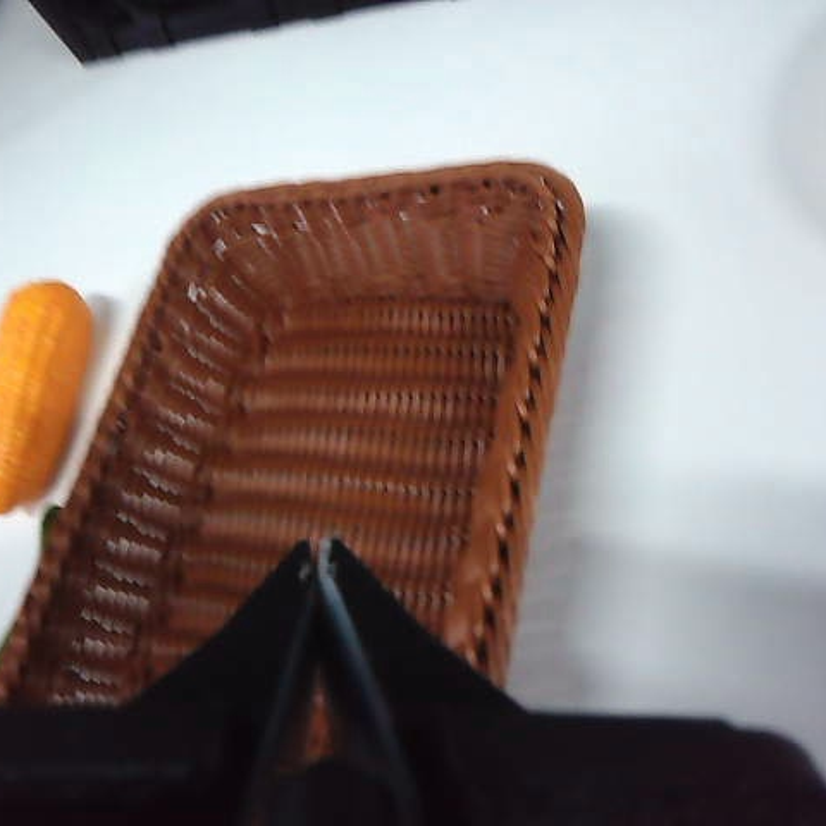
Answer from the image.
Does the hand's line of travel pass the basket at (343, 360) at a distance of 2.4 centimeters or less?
No.
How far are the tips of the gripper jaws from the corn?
32.2 centimeters.
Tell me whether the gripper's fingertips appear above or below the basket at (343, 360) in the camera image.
Below.
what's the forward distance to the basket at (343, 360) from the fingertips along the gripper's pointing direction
25.6 centimeters.
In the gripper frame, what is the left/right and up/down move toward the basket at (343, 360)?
1.1 centimeters right / 4.1 centimeters down.
